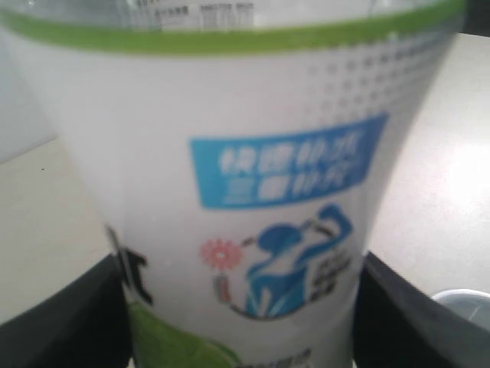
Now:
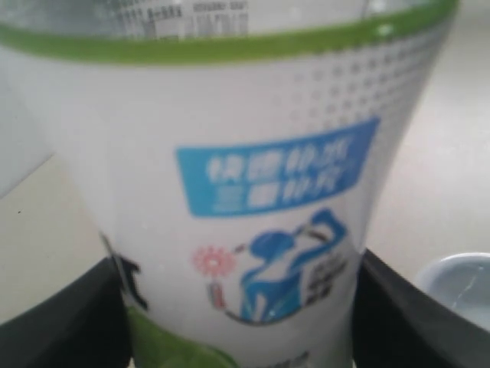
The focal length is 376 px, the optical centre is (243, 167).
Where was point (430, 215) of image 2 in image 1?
[450, 265]
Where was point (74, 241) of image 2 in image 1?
[96, 213]
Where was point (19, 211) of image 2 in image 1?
[41, 174]
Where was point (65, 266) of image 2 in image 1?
[84, 234]
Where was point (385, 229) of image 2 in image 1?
[406, 269]
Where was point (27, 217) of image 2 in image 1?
[49, 180]
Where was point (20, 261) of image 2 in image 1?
[37, 219]
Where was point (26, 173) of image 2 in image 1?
[52, 140]
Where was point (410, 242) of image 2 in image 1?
[430, 286]
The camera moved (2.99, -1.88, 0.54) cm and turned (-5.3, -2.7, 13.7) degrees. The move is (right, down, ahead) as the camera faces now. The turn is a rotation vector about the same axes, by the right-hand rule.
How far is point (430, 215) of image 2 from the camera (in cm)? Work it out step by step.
Match in image 1: (450, 265)
Lens distortion: small
Corrected for the turn = (450, 265) rotated by (5.3, 2.7, -13.7) degrees = (484, 177)
Disparity in x = 484 - 430 = 54 px
Pixels from centre = 484 - 243 = 241 px
Depth = (focal length * move right - pixels from centre * move ahead) / disparity = (376 * 2.99 - 241 * 0.54) / 54 = (1124.24 - 130.14) / 54 = 994.1 / 54 = 18.4 cm
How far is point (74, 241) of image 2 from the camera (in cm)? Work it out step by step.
Match in image 1: (96, 213)
Lens distortion: small
Corrected for the turn = (96, 213) rotated by (5.3, 2.7, -13.7) degrees = (128, 208)
Disparity in x = 128 - 74 = 54 px
Pixels from centre = 128 - 243 = -115 px
Depth = (focal length * move right - pixels from centre * move ahead) / disparity = (376 * 2.99 - (-115) * 0.54) / 54 = (1124.24 - (-62.1)) / 54 = 1186.34 / 54 = 22.0 cm
